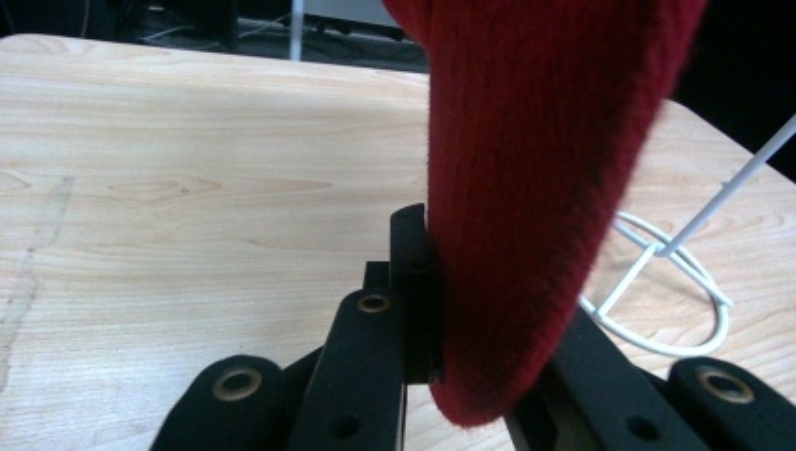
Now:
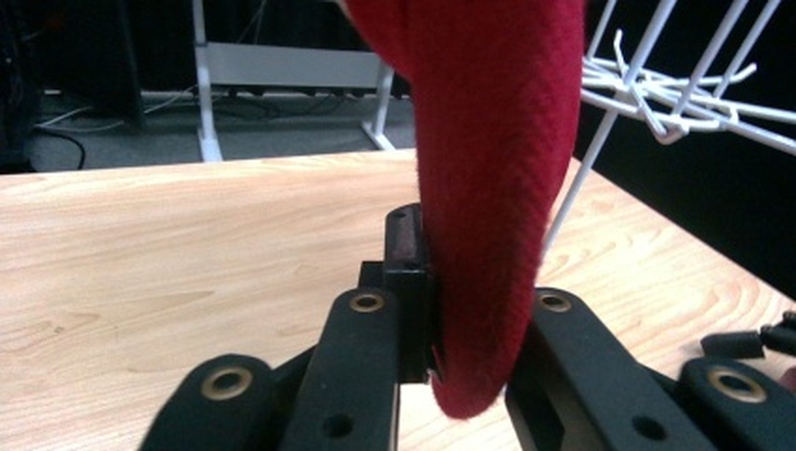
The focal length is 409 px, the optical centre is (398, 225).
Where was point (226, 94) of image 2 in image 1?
[314, 29]
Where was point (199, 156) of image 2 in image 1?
hidden
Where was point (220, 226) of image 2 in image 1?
[336, 124]
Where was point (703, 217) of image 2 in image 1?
out of view
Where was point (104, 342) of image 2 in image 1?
[226, 211]
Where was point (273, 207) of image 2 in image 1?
[388, 116]
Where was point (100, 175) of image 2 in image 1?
[219, 59]
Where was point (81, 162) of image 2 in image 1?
hidden
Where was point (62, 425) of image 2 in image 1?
[190, 279]
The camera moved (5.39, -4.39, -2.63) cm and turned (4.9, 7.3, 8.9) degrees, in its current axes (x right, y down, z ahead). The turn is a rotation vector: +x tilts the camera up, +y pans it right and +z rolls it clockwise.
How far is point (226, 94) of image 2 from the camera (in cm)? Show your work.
Match in image 1: (314, 29)
Lens distortion: small
Corrected for the turn = (314, 29) rotated by (-4.9, -7.3, -8.9) degrees = (235, 83)
Disparity in y = 83 − 94 = -11 px
Pixels from centre = 83 − 225 = -142 px
Depth = (focal length × move down − pixels from centre × move ahead) ÷ disparity = (409 × (-4.39) − (-142) × (-2.63)) ÷ (-11) = (-1795.51 − 373.46) ÷ (-11) = -2168.97 ÷ (-11) = 197.2 cm
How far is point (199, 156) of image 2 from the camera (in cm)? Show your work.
Match in image 1: hidden, so can't triangulate
Depth ≈ 152.0 cm
